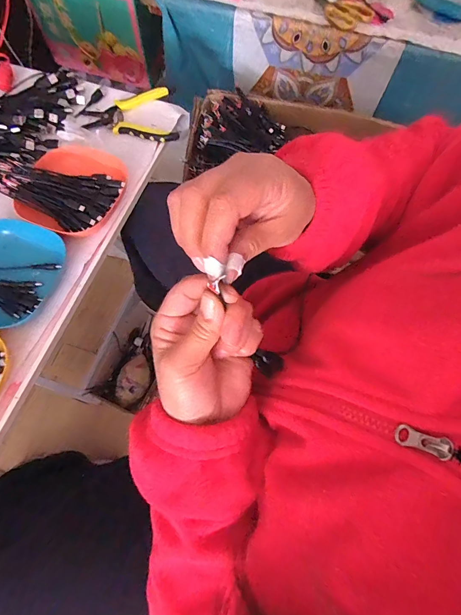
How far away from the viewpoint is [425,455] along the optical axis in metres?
0.183

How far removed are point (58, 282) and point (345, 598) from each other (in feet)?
1.361

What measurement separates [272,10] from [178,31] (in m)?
0.196

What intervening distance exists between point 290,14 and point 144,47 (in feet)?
1.361

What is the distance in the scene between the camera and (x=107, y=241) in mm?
464

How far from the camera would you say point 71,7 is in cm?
79.4

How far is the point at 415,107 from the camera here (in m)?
0.686

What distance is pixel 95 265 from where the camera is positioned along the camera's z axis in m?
0.453

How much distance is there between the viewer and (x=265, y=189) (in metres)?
0.202

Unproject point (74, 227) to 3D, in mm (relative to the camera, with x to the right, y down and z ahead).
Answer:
(-201, -104, 428)

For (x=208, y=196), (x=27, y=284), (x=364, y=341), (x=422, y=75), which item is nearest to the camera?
(x=208, y=196)

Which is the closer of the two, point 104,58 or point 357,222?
point 357,222

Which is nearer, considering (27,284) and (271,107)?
(27,284)

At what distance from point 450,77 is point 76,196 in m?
0.697

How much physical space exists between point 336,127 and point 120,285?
668mm

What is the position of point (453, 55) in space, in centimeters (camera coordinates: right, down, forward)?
(39.4, -44.7, 58.4)

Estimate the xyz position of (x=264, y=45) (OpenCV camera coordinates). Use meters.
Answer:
(0.068, -0.522, 0.646)

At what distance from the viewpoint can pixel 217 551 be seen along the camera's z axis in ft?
0.788

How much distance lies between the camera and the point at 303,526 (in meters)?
0.195

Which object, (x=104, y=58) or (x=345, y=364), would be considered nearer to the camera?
(x=345, y=364)

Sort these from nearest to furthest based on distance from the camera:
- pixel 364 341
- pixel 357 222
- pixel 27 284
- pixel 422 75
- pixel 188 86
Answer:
pixel 364 341
pixel 357 222
pixel 27 284
pixel 422 75
pixel 188 86

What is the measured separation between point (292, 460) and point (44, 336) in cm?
33.6

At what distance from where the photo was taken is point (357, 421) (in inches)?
8.23
